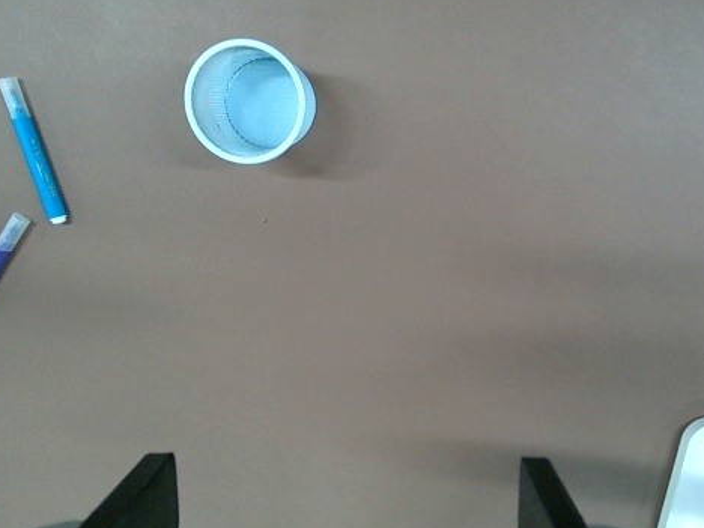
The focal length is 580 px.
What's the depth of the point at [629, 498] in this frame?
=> 613mm
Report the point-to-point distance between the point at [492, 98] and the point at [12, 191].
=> 453mm
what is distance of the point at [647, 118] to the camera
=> 513mm
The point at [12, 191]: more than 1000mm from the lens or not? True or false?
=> False
